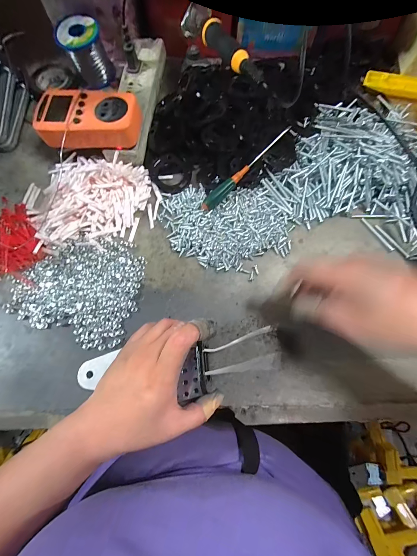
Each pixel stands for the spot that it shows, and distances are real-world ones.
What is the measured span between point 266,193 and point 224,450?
33.3 cm

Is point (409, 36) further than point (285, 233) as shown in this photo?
Yes

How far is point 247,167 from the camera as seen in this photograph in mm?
325

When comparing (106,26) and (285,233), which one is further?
(106,26)

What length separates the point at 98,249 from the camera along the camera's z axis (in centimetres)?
32.9

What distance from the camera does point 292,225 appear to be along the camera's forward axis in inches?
13.32

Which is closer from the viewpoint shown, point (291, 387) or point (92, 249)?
point (291, 387)

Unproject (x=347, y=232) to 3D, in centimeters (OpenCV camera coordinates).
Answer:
(18.7, -6.2, 34.1)

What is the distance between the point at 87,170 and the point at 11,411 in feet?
0.97

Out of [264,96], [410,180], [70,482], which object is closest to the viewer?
[70,482]

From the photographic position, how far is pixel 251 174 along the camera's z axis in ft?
1.12

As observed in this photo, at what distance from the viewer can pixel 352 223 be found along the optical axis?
0.34 meters

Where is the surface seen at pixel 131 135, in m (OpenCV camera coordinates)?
(-0.098, -0.181, 0.322)

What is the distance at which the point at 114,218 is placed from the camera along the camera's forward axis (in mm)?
334

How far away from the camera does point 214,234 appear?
0.33 m

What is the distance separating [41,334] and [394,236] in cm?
47.0

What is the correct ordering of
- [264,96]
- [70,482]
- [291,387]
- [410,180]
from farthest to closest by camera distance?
[264,96] → [410,180] → [291,387] → [70,482]

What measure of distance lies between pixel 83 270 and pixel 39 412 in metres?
0.17

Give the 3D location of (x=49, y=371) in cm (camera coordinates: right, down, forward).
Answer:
(-18.3, 10.8, 29.2)

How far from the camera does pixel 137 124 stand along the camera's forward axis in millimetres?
330

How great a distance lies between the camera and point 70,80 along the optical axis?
1.298ft

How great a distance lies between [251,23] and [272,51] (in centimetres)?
5.2

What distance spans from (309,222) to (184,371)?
0.25m
